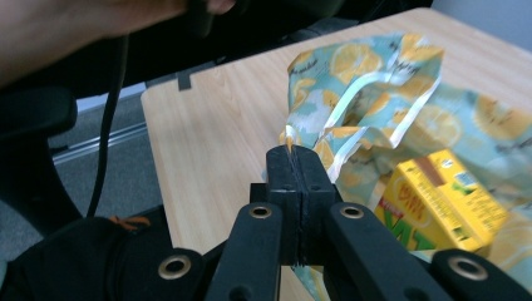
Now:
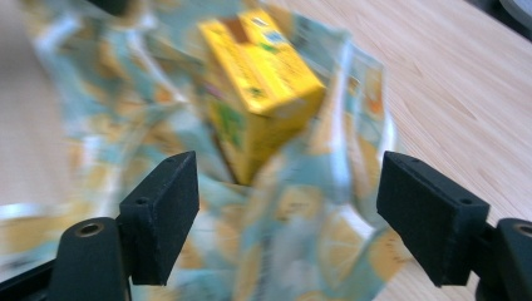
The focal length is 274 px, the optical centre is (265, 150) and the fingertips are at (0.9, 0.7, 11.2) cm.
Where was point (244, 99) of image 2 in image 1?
[453, 240]
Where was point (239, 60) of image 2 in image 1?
[437, 199]
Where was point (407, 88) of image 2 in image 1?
out of view
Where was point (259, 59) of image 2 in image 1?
[455, 199]
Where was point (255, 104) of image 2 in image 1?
[463, 246]
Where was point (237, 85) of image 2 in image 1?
[444, 225]
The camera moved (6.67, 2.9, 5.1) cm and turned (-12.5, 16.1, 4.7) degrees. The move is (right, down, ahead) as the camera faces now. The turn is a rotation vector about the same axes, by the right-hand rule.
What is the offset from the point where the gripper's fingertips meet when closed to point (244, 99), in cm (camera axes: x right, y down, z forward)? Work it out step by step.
Same point in image 1: (453, 240)
Lens distortion: small
Without the rotation = (453, 240) rotated by (12.5, -16.1, -4.7) degrees = (354, 160)
Parallax in x = 354 - 244 = 110 px
Pixels from centre = 354 - 265 = 89 px
Depth = (focal length · move right - pixels from centre · move ahead) / parallax = (274 · 6.67 - 89 · 5.1) / 110 = (1827.58 - 453.9) / 110 = 1373.68 / 110 = 12.5 cm
Right of the camera = (x - centre x) · depth / focal length = (244 - 265) · 12.5 / 274 = -1.0 cm
Down from the camera = (y - centre y) · depth / focal length = (99 - 150) · 12.5 / 274 = -2.3 cm
From the fingertips = (right, down, depth) - fingertips = (-1.0, -2.3, 12.5) - (0.9, 0.7, 11.2) = (-1.9, -3.0, 1.3) cm
Would the fingertips close on that exact spot? no
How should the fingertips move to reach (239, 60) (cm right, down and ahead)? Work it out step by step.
Same point in image 1: (437, 199)
Lens distortion: small
Without the rotation = (437, 199) rotated by (12.5, -16.1, -4.7) degrees = (343, 127)
Parallax in x = 343 - 239 = 104 px
Pixels from centre = 343 - 265 = 78 px
Depth = (focal length · move right - pixels from centre · move ahead) / parallax = (274 · 6.67 - 78 · 5.1) / 104 = (1827.58 - 397.8) / 104 = 1429.78 / 104 = 13.7 cm
Right of the camera = (x - centre x) · depth / focal length = (239 - 265) · 13.7 / 274 = -1.3 cm
Down from the camera = (y - centre y) · depth / focal length = (60 - 150) · 13.7 / 274 = -4.5 cm
From the fingertips = (right, down, depth) - fingertips = (-1.3, -4.5, 13.7) - (0.9, 0.7, 11.2) = (-2.2, -5.2, 2.5) cm
Would the fingertips close on that exact spot? no
